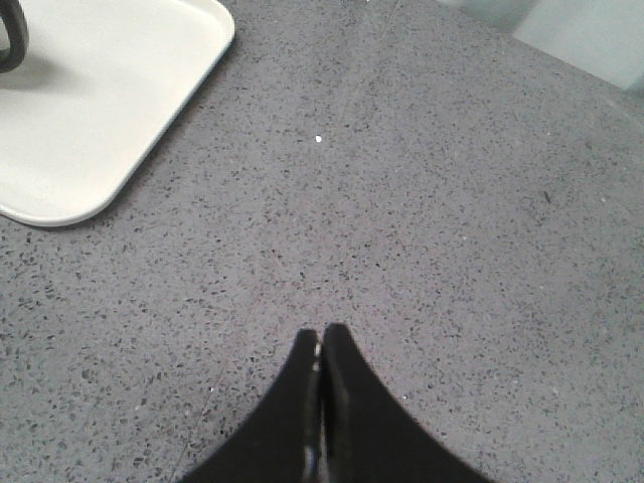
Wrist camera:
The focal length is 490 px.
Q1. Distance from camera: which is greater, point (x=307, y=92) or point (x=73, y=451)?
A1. point (x=307, y=92)

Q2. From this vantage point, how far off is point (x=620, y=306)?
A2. 33.6 cm

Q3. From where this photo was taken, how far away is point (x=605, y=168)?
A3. 41.2 cm

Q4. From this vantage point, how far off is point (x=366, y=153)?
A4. 34.9 cm

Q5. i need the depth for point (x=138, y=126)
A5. 30.6 cm

